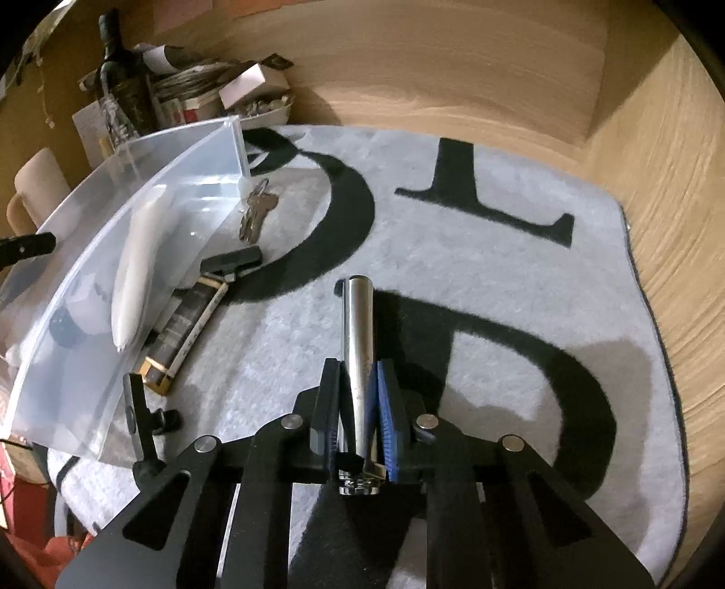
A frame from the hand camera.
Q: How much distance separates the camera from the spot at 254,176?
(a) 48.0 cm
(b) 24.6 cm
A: (b) 24.6 cm
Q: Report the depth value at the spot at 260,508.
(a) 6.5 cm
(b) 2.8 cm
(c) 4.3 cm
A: (c) 4.3 cm
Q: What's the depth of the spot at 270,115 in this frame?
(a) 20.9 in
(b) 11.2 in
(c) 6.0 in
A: (b) 11.2 in
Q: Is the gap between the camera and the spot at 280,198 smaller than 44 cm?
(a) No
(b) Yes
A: (b) Yes
